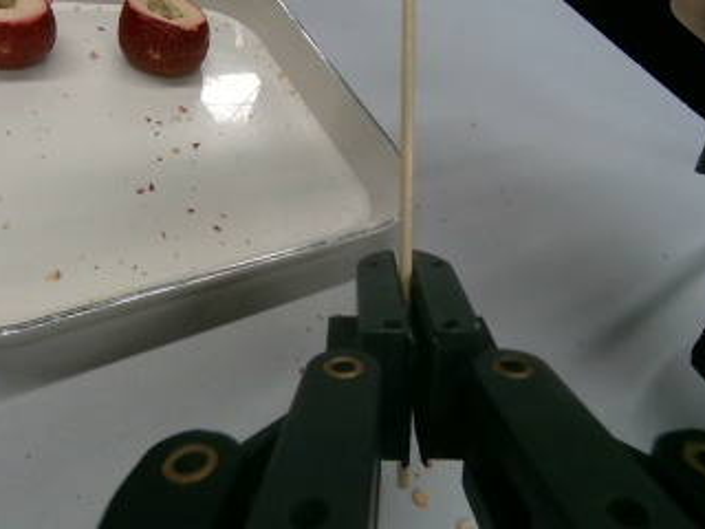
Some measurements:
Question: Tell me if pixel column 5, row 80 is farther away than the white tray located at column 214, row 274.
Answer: yes

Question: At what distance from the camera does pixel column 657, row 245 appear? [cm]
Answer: roughly 23.4 centimeters

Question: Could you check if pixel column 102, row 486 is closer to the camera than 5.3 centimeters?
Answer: no

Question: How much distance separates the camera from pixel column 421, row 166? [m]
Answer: roughly 0.204 meters

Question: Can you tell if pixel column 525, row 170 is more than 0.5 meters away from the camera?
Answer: no

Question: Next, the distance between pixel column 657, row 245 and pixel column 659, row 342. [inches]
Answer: roughly 2.6 inches

